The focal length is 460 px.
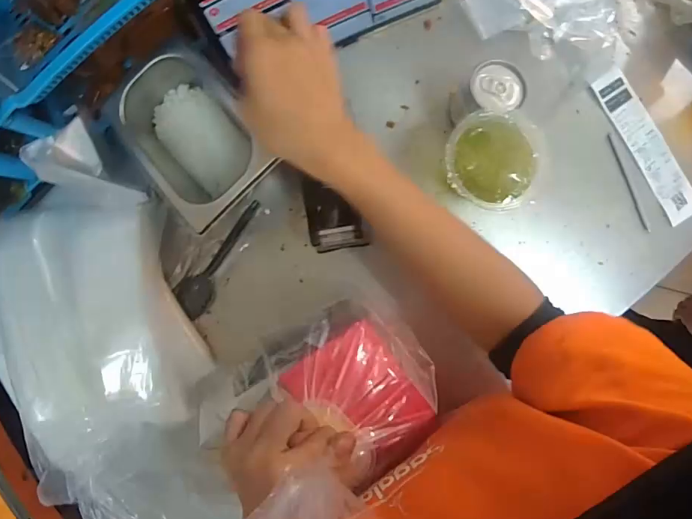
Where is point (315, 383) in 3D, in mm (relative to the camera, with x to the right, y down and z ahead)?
(-24, 93, 336)

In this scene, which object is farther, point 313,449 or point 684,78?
point 684,78

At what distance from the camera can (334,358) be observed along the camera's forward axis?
0.35 m

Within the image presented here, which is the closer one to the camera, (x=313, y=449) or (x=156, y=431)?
(x=313, y=449)

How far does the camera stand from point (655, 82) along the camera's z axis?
451 millimetres

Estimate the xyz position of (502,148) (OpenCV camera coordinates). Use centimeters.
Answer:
(13.3, -9.5, 37.2)

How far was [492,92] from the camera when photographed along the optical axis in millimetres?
381

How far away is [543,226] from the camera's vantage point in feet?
1.55

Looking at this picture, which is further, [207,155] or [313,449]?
[207,155]

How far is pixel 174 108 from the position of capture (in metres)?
0.45

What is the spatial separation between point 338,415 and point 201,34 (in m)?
0.35

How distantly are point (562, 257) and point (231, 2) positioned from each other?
431mm

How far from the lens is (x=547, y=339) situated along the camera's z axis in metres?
0.30

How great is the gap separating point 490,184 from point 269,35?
22.1 centimetres

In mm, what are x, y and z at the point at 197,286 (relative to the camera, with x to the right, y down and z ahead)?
(-162, 30, 485)

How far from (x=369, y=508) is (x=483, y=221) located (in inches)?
12.31

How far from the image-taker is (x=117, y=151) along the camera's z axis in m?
0.45

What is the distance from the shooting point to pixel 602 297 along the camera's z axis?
468mm

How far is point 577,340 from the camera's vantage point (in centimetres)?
27.9

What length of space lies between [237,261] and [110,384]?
7.85 inches

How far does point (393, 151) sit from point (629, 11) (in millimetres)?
374
